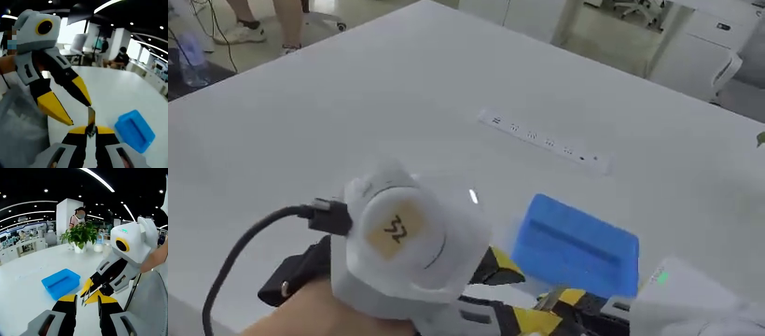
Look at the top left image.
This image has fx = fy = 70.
Which of point (x=147, y=56) and point (x=123, y=116) is at the greater distance from the camera? Use a full sentence.
When point (x=147, y=56) and point (x=123, y=116) are compared by camera distance, the farther is point (x=147, y=56).
please estimate depth for point (x=97, y=87)
Use a full sentence.
Point (x=97, y=87) appears at a camera distance of 0.457 m.
How far from the camera would you say point (x=145, y=131) is? Use a full sentence.
Point (x=145, y=131) is at a depth of 0.183 m.
Can you tell me which is farther away, point (x=119, y=124) or point (x=101, y=66)? Use a full sentence.
Between point (x=119, y=124) and point (x=101, y=66), the greater distance from the camera belongs to point (x=101, y=66).
Point (x=149, y=63) — depth? Use a full sentence.
Seen from the camera, point (x=149, y=63) lies at a depth of 3.933 m.
What's the as-the-crow-flies distance from point (x=97, y=87) to point (x=101, y=66)? Use a full sentence.
The direct distance between point (x=97, y=87) and point (x=101, y=66) works out to 2.033 m.
